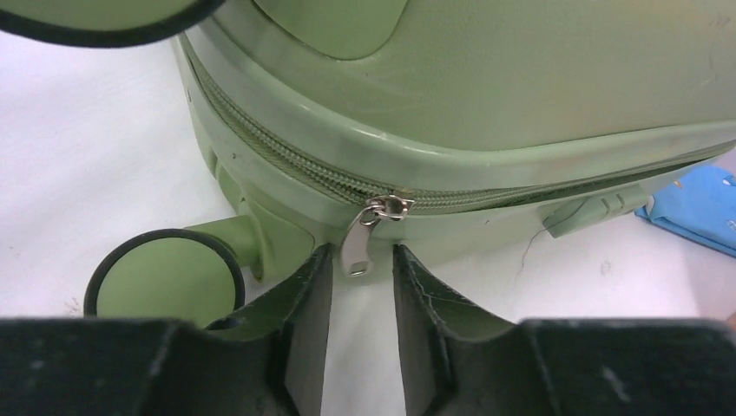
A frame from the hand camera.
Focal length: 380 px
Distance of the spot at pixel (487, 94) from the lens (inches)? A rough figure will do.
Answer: 4 inches
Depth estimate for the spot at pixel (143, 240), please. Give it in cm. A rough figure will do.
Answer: 14 centimetres
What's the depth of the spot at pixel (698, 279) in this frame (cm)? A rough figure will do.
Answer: 35 centimetres
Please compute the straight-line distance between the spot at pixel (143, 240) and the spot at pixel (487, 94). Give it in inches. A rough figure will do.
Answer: 5 inches
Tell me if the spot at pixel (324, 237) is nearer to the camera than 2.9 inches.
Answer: nope
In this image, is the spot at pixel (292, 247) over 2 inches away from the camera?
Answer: yep
